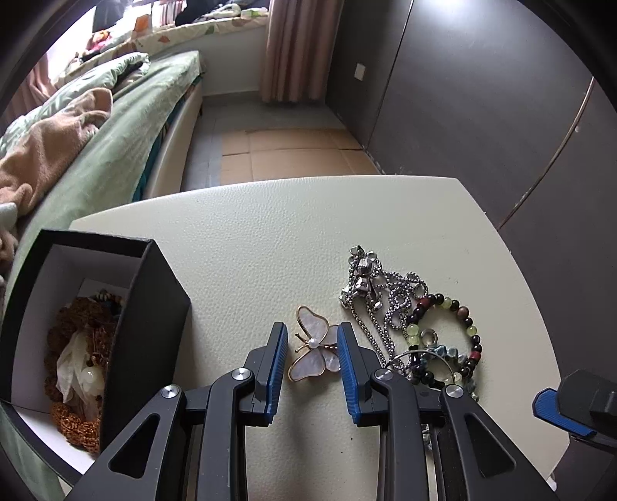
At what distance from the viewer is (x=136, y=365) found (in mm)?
66

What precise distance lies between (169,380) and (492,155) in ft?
2.366

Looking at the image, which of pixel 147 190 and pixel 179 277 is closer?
pixel 179 277

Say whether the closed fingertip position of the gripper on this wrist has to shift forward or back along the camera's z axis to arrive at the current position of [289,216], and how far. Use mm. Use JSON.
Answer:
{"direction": "forward", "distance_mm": 39}

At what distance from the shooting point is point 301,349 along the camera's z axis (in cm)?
12.1

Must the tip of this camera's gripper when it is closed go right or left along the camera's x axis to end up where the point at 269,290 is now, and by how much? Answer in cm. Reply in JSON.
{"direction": "left", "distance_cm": 2.4}

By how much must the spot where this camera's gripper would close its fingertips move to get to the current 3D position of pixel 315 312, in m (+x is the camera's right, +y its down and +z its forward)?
(0.003, -0.009, 0.004)

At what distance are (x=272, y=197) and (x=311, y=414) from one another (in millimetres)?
152

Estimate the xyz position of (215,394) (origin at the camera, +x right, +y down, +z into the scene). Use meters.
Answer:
(-0.030, 0.041, 0.064)

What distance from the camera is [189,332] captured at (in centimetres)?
11.7

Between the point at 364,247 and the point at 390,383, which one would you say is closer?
the point at 390,383

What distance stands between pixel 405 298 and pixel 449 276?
0.049 m

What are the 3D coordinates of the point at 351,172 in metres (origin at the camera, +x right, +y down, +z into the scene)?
(0.173, -0.396, 0.921)

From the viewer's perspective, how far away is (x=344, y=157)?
983 millimetres

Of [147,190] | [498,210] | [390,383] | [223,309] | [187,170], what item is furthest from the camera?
[187,170]

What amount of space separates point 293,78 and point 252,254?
4.695 feet

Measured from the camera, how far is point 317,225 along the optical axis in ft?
0.551

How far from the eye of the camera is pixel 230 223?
160 mm

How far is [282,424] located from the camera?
10.0 centimetres

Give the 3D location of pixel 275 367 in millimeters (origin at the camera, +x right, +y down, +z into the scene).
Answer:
(-13, 38, 85)

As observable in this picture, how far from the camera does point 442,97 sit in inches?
20.02

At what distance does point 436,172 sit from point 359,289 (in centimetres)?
70.9

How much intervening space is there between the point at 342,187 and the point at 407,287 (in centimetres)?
10.1

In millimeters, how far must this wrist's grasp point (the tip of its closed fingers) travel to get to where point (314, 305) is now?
15

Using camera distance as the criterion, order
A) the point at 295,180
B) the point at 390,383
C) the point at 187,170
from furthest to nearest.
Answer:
the point at 187,170 → the point at 295,180 → the point at 390,383

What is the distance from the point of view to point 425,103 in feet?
1.918

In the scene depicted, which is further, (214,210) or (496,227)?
(496,227)
